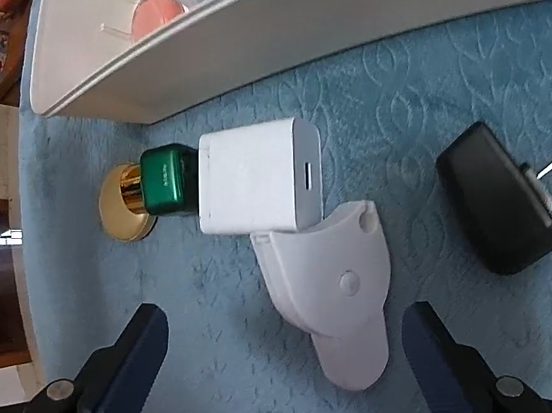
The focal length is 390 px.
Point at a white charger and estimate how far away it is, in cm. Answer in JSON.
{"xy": [261, 173], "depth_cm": 16.3}
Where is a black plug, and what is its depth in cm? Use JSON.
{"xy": [511, 219], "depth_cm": 12.0}
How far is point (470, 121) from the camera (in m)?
0.147
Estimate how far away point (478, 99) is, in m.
0.145
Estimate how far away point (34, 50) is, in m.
0.191
